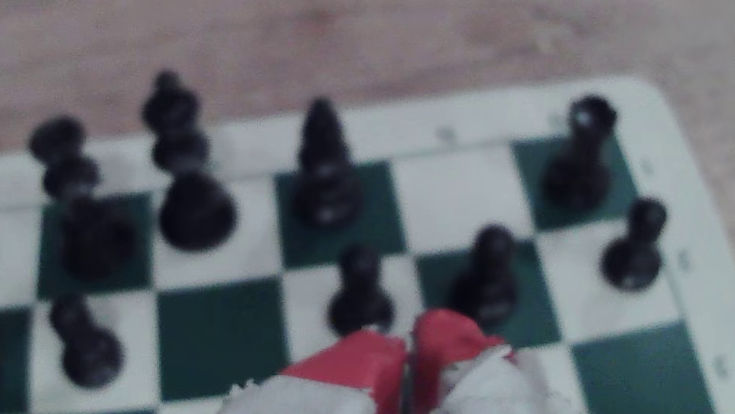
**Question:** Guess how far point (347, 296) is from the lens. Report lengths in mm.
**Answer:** 251 mm

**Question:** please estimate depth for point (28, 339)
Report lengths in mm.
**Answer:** 257 mm

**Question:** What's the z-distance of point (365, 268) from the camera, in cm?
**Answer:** 23.7 cm

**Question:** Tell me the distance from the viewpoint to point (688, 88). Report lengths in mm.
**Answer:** 311 mm

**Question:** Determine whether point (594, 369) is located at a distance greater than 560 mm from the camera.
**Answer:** no

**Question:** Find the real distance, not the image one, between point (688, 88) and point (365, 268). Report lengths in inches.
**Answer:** 5.8 in

